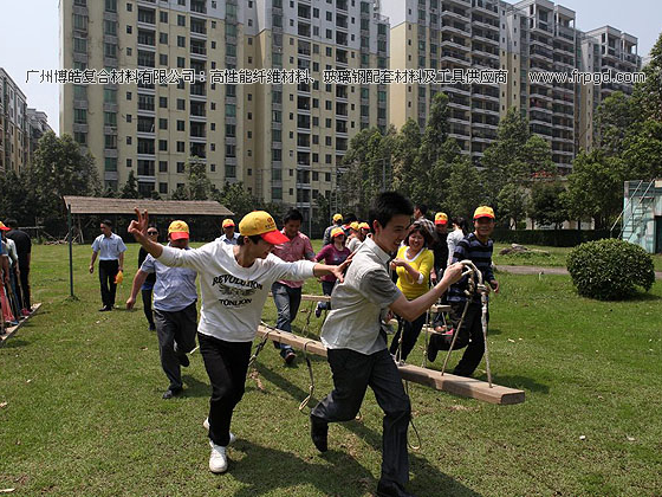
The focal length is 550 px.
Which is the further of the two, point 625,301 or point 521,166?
point 521,166

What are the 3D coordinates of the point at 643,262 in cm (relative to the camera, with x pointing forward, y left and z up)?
(1334, -759, -33)

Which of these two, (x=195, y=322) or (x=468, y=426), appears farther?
(x=195, y=322)

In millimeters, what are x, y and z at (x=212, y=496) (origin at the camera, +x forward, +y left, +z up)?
(3922, 847, -1766)

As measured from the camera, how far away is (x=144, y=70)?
216 ft

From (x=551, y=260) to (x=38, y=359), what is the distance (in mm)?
25942

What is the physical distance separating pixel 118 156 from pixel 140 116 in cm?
575

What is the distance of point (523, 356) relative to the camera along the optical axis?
806 centimetres

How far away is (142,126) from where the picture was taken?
67.1m

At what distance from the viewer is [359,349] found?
389 centimetres

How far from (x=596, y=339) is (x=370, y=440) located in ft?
19.5

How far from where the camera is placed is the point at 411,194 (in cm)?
5922

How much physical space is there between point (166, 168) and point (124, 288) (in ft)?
176

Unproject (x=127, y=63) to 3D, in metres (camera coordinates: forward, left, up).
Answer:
(66.13, 24.52, 22.24)

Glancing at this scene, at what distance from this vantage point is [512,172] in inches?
2226

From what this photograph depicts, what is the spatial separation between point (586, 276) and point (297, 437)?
10.8 meters

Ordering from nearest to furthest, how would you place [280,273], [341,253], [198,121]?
[280,273]
[341,253]
[198,121]

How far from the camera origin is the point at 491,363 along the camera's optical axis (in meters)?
7.61

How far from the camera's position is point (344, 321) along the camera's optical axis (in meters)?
3.95

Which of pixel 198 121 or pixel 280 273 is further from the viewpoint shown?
pixel 198 121

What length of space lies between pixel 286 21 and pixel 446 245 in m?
74.1

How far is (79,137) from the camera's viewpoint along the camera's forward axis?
6353cm

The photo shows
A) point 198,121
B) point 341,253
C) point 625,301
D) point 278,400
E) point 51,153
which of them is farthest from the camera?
point 198,121
